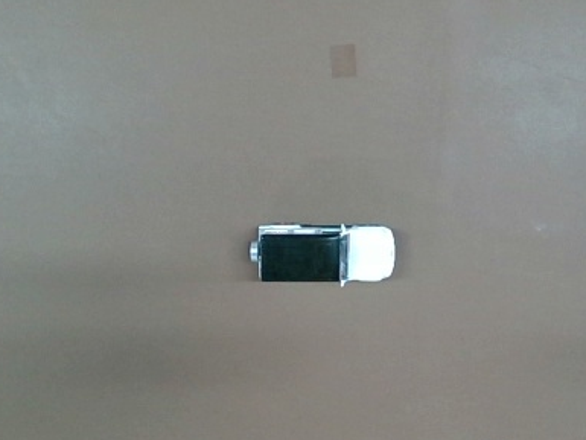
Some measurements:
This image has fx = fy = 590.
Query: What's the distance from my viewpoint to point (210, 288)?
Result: 58.0 centimeters
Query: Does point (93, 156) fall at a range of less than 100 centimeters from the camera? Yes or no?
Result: Yes
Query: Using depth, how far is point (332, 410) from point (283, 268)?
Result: 16.4 centimeters
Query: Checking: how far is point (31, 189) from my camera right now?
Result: 58.2 centimeters
